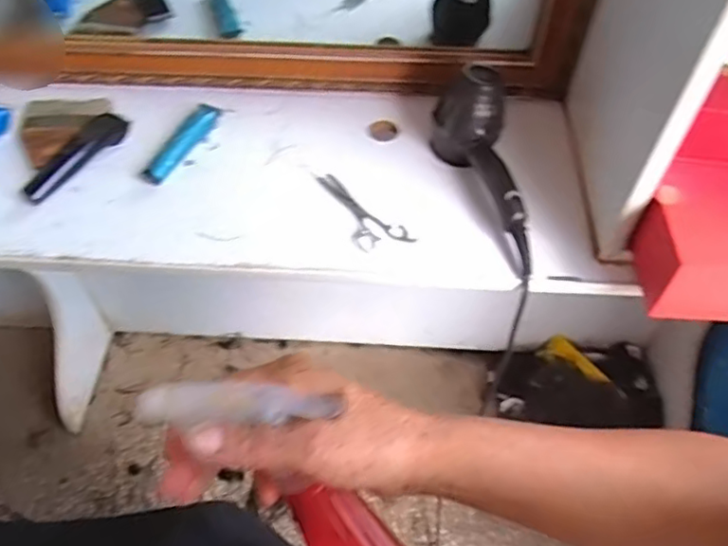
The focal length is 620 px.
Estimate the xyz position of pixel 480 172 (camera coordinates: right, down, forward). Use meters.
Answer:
(0.150, -0.130, 0.802)

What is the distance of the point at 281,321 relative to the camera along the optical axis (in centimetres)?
149.6

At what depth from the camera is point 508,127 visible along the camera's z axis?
859mm

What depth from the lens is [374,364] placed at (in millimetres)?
1505

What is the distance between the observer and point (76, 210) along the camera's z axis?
792 millimetres

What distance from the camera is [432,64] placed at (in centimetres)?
89.7

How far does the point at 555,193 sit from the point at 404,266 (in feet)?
0.76

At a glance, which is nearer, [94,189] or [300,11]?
[94,189]

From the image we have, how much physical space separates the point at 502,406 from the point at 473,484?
1.15m

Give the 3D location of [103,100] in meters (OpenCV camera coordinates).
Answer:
(-0.377, -0.249, 0.897)

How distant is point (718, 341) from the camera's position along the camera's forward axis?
1199 mm

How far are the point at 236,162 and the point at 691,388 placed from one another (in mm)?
1025

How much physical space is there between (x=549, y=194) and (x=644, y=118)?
15.1 centimetres

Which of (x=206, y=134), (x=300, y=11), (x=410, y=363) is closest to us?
(x=206, y=134)

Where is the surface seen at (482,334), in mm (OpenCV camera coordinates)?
(274, 141, 1428)

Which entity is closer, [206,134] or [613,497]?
[613,497]

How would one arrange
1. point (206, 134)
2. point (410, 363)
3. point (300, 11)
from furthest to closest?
point (410, 363)
point (300, 11)
point (206, 134)

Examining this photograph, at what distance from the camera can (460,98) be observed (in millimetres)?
784

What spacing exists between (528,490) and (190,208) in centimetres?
60.8

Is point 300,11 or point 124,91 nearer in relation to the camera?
point 124,91

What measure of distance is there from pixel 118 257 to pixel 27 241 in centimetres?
12.3

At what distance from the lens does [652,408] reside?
1.36 meters

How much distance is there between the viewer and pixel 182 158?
840 mm
